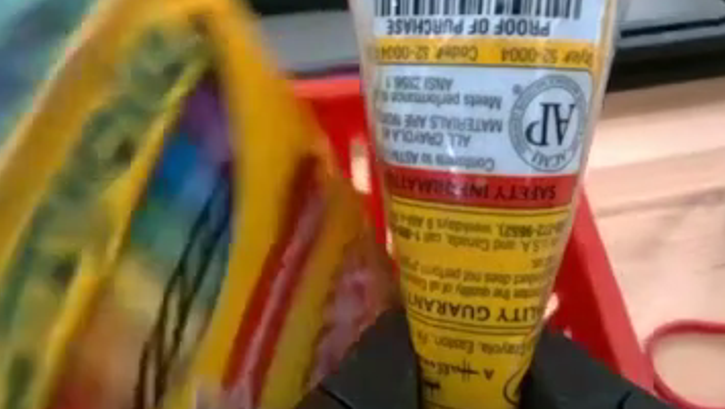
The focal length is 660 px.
camera-to-spot at pixel (325,41) distance	202.4 cm
the spot at pixel (442,123) observed depth	7.7 cm
depth reading for the spot at pixel (652,332)	16.9 cm
the spot at pixel (558,377) z-depth	7.6 cm
the spot at pixel (415,195) range from camera	8.0 cm
the spot at pixel (346,391) camera distance	7.4 cm
